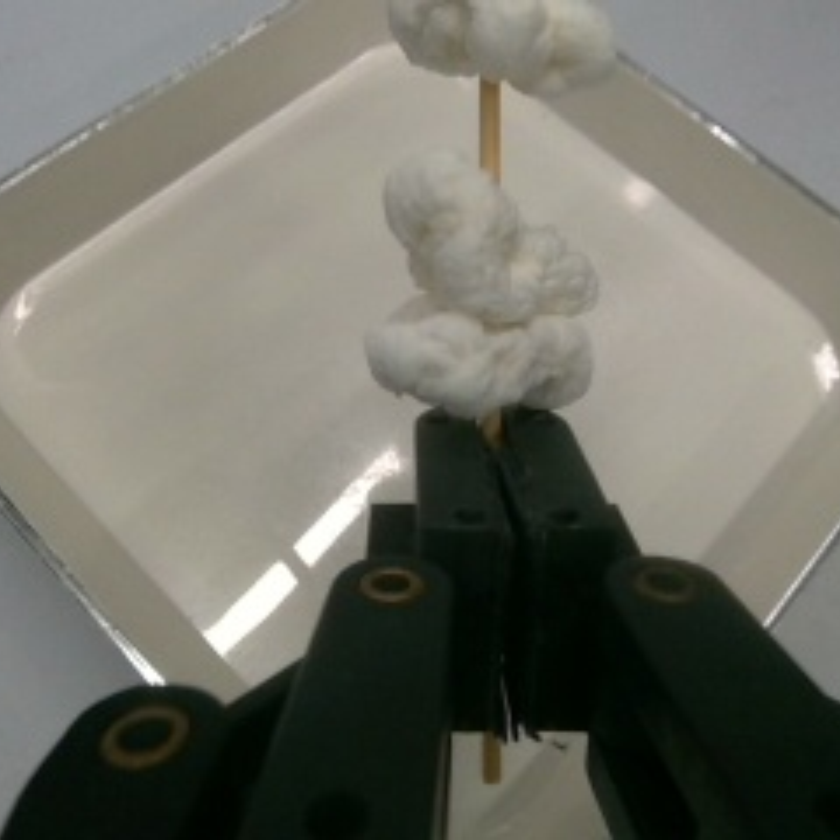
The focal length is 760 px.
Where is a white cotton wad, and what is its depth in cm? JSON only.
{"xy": [495, 267], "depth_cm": 9.4}
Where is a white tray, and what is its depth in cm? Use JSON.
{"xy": [141, 306], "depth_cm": 15.1}
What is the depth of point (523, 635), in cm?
8.1
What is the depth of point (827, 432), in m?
0.151
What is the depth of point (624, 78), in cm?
16.3
